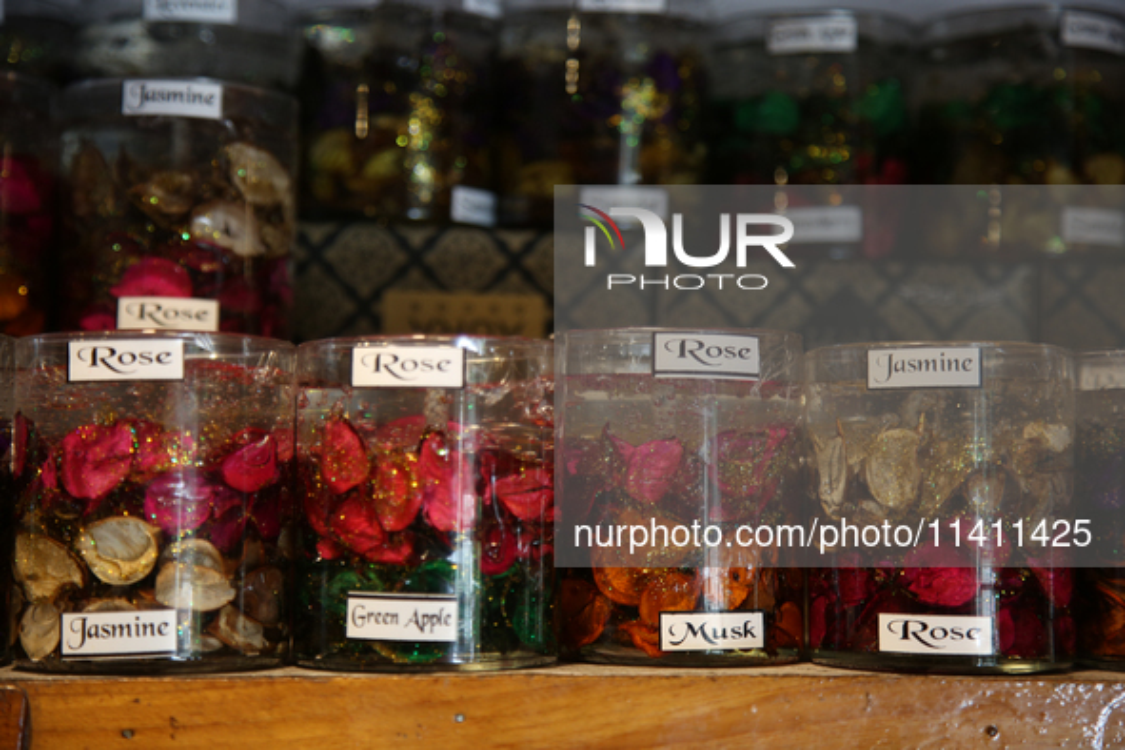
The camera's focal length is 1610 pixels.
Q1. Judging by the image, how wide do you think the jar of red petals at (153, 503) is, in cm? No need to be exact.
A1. 10

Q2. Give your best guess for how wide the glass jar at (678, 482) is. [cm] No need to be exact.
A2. 9

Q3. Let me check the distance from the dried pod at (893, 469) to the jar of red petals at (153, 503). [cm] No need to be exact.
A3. 28

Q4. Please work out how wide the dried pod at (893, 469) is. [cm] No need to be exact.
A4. 2

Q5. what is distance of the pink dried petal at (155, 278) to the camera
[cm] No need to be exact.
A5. 71

